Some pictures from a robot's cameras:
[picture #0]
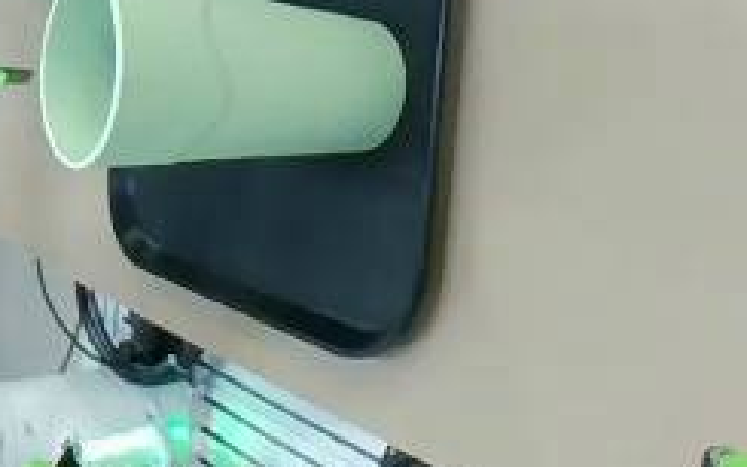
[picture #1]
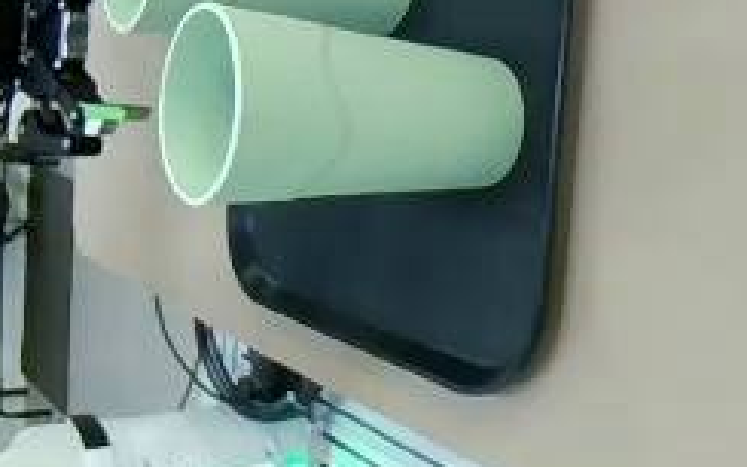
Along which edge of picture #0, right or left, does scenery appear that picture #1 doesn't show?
Right
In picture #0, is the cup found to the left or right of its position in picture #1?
Left
